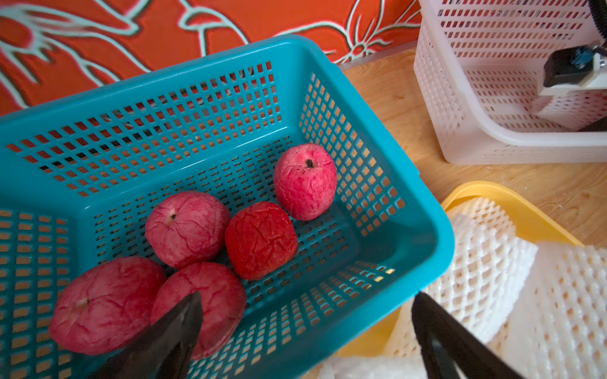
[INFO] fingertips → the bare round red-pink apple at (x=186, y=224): 0.141m
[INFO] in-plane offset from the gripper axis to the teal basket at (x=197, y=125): 0.130m left, 0.032m up
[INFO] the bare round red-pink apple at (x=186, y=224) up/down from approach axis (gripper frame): 0.026m down
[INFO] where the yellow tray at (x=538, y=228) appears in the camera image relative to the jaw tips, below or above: above
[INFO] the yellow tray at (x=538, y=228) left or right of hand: right
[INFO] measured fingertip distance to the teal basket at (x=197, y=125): 0.232m
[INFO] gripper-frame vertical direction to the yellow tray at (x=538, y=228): down
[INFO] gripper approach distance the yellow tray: 0.103m
